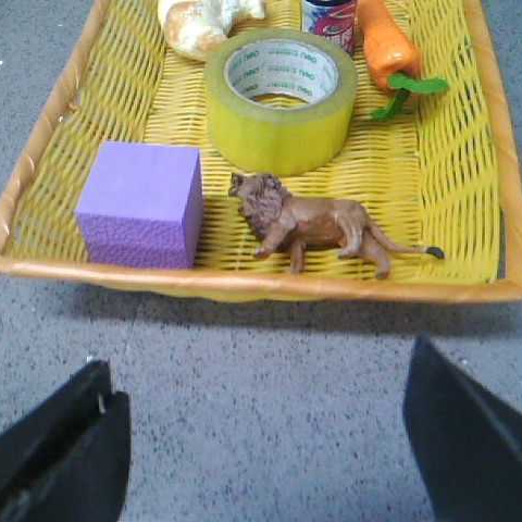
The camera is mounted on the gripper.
Suppose a caption reads 'the purple sponge block seen at (138, 212) appears on the right side of the yellow-green tape roll seen at (278, 140)'. Is the caption in error?
Yes.
Does a tool sliding straight from the purple sponge block seen at (138, 212) to the yellow-green tape roll seen at (278, 140) move toward the image's left edge?
No.
The yellow basket seen at (435, 174) lands on which side, left or right, if the image is flipped side-to-side?
Left.
